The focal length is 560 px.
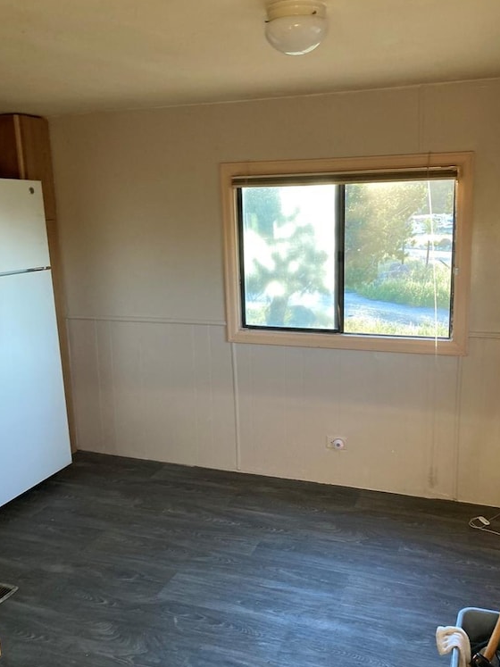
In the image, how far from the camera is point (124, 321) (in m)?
3.81

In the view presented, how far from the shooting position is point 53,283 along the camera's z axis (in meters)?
3.76

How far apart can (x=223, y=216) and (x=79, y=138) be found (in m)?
1.12

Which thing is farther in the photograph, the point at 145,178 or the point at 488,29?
the point at 145,178

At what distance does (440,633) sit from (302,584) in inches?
35.1

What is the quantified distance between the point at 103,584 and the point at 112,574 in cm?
8

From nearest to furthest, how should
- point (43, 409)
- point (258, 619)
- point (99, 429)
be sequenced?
point (258, 619)
point (43, 409)
point (99, 429)

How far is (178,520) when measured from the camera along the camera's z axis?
3.16 m

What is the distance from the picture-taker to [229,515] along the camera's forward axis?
125 inches

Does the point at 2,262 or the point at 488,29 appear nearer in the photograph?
the point at 488,29

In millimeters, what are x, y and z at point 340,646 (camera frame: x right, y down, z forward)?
(357, 1231, 2204)

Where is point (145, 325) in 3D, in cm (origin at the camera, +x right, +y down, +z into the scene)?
(-70, -5, 376)

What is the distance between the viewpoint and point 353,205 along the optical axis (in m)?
3.15

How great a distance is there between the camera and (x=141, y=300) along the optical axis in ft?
12.2

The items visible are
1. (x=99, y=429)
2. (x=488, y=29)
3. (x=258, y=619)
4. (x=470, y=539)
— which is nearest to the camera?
(x=488, y=29)

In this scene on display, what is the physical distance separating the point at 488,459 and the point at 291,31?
2464 mm

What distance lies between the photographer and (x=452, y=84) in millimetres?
2813

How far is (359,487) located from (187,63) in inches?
99.2

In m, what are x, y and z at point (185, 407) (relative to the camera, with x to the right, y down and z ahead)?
(-0.43, 0.50, 3.77)

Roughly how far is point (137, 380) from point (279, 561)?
165 centimetres

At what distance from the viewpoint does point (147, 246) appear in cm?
363

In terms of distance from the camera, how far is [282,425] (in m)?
3.54

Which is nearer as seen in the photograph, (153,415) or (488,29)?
(488,29)
